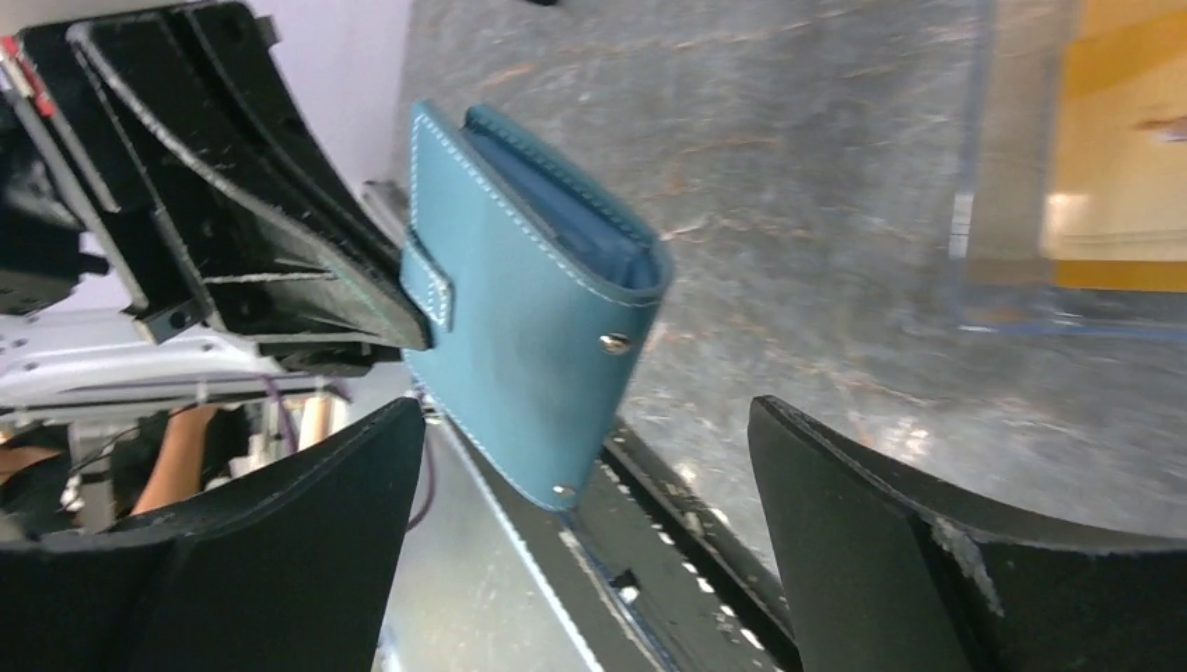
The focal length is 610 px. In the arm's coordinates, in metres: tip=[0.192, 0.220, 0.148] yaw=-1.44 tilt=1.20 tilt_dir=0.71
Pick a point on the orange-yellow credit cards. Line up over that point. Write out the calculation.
Orange-yellow credit cards: at (1120, 182)
Going straight down, the gripper lands at: (627, 404)
Offset right in the picture ≈ 0.075 m
Offset up in the picture ≈ 0.058 m
Picture right, in the arm's axes = (cos(yaw), sin(yaw)) = (cos(-1.44), sin(-1.44)) = (0.130, -0.991)
Picture up, in the arm's axes = (-sin(yaw), cos(yaw)) = (0.991, 0.130)
Move = offset right · picture right + offset up · picture up = 0.075 · (0.130, -0.991) + 0.058 · (0.991, 0.130) = (0.067, -0.067) m
New position = tip + move = (0.192, 0.220) + (0.067, -0.067) = (0.259, 0.153) m
Distance to move = √(0.067² + (-0.067)²) = 0.095 m
Lined up before the move (within 0.02 m)? 0.095 ≥ 0.02, so no
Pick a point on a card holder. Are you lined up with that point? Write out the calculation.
Card holder: at (531, 350)
Going straight down, the gripper lands at: (627, 404)
Offset right in the picture ≈ -0.018 m
Offset up in the picture ≈ 0.015 m
Picture right, in the arm's axes = (cos(yaw), sin(yaw)) = (cos(-1.44), sin(-1.44)) = (0.130, -0.991)
Picture up, in the arm's axes = (-sin(yaw), cos(yaw)) = (0.991, 0.130)
Move = offset right · picture right + offset up · picture up = -0.018 · (0.130, -0.991) + 0.015 · (0.991, 0.130) = (0.013, 0.020) m
New position = tip + move = (0.192, 0.220) + (0.013, 0.020) = (0.205, 0.240) m
Distance to move = √(0.013² + 0.020²) = 0.024 m
Lined up (within 0.02 m)? 0.024 ≥ 0.02, so no
